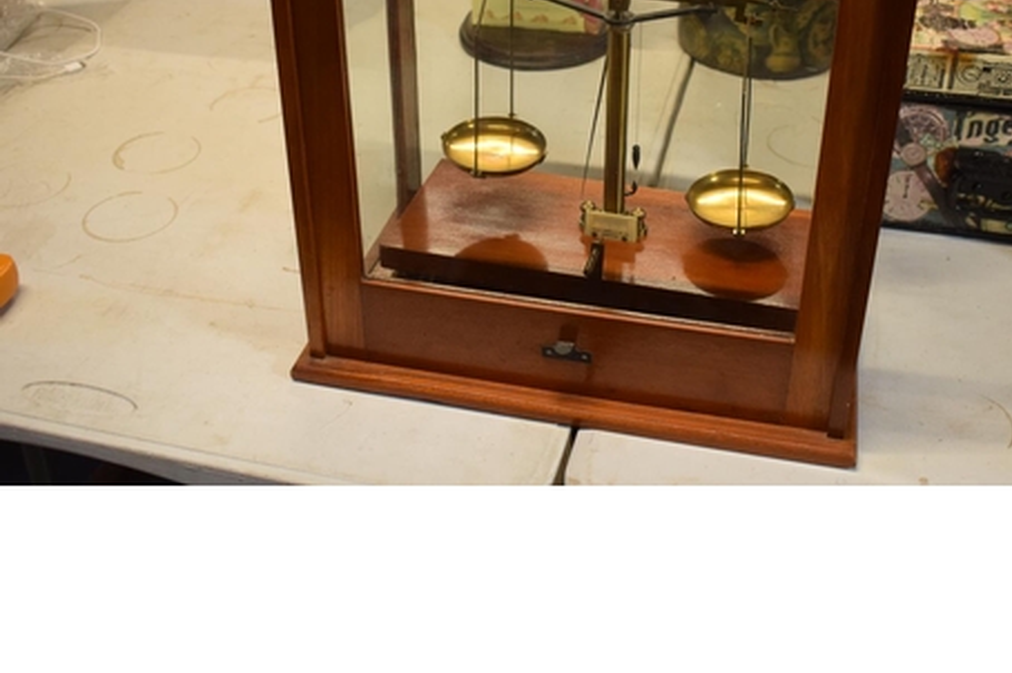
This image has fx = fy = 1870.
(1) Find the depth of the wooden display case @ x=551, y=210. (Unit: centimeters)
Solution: 137.7 centimeters
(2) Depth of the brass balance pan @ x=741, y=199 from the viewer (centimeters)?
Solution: 135.2 centimeters
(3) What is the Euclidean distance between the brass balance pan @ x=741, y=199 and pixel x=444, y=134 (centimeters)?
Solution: 23.1 centimeters
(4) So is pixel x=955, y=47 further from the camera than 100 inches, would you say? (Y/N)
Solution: N
